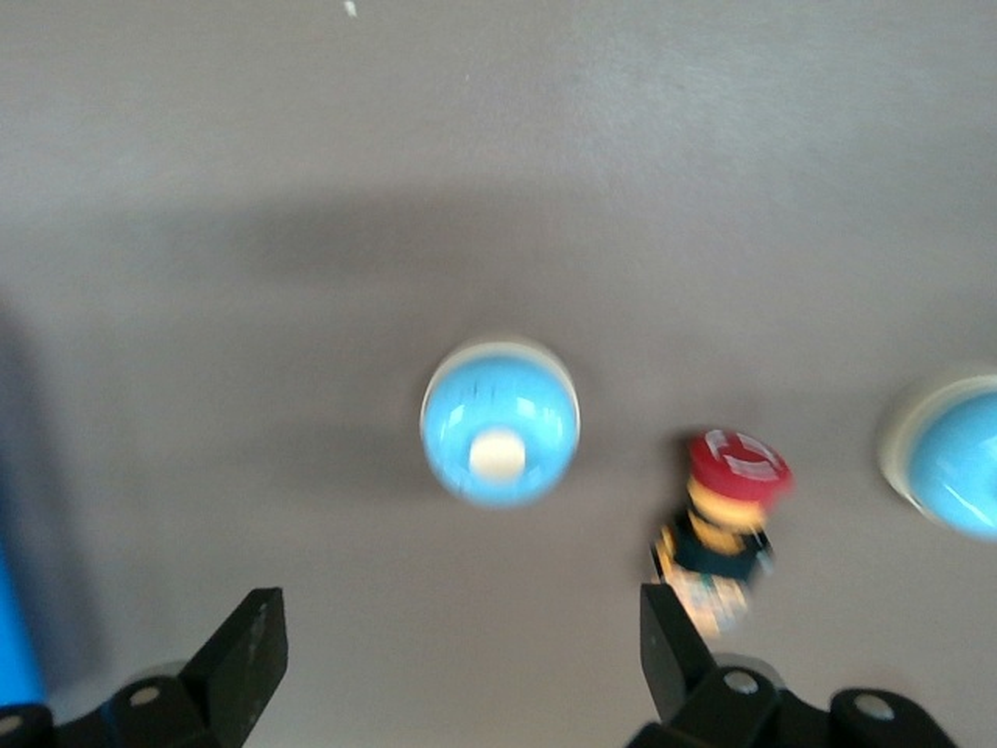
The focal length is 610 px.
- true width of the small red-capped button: 0.038 meters
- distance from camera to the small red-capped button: 0.228 meters
